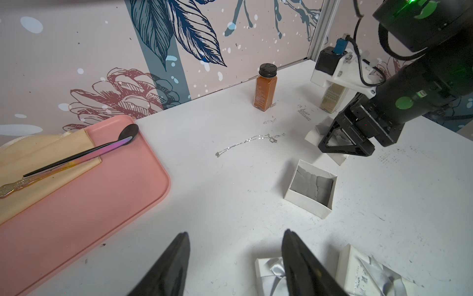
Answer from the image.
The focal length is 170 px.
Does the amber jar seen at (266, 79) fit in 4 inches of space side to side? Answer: yes
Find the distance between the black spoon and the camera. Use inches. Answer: about 14.9 inches
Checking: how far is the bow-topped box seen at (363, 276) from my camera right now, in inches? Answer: about 8.0 inches
